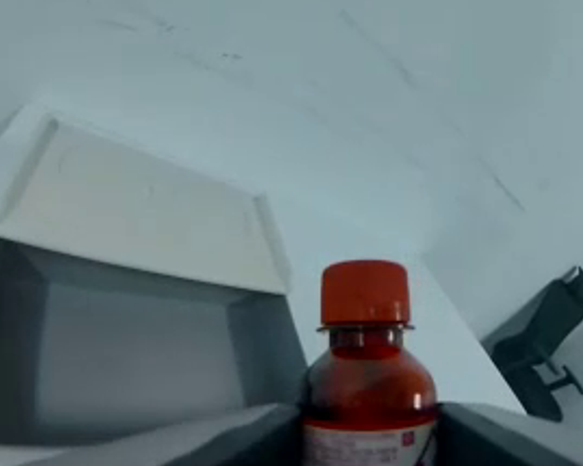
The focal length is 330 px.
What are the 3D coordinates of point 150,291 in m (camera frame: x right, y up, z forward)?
(-0.108, -0.043, 0.247)

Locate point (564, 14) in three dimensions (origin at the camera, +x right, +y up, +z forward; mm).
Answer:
(464, 413, 397)

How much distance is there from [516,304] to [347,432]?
1741 mm

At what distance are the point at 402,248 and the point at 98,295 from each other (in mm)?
665

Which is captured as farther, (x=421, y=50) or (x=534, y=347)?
(x=534, y=347)

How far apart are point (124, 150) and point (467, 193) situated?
2.215ft

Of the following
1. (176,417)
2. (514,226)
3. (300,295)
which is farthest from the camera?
(514,226)

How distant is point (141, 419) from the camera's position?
18.3 cm

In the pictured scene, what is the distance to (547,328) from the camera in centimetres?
141.1

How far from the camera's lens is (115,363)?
0.20 m

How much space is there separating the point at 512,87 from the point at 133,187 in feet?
2.07

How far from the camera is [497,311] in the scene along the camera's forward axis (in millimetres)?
1323

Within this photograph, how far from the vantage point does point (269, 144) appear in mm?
479

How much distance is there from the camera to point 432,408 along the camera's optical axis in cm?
8.2

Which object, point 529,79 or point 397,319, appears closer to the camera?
point 397,319

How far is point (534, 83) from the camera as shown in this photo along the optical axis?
0.50m

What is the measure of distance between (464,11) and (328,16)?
0.21m

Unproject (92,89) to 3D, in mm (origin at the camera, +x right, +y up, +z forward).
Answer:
(-236, 164, 354)

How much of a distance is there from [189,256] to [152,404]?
9.9cm

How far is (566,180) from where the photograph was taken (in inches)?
29.42

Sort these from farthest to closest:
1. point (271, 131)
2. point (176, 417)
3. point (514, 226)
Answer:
point (514, 226) → point (271, 131) → point (176, 417)

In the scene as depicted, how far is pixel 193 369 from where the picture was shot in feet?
0.76

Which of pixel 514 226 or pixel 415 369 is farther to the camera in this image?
pixel 514 226
